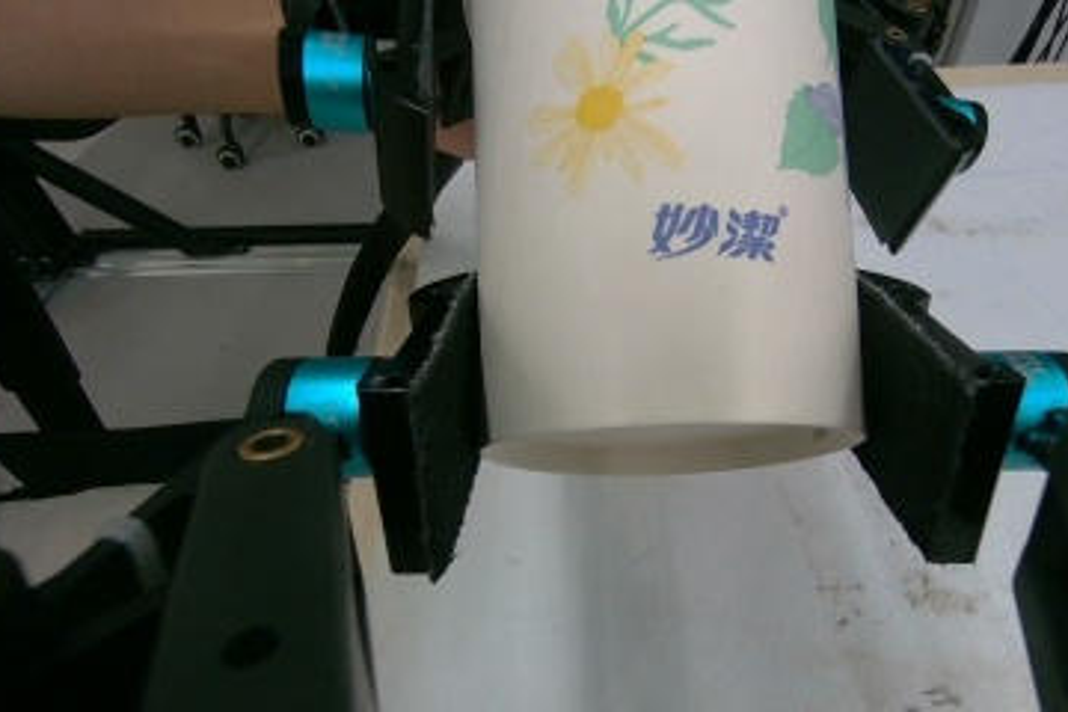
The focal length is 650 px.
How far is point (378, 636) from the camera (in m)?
0.19
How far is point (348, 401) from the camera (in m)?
0.08
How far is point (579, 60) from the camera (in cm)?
8.0
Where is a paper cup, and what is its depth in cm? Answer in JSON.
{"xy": [666, 218], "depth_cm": 7.8}
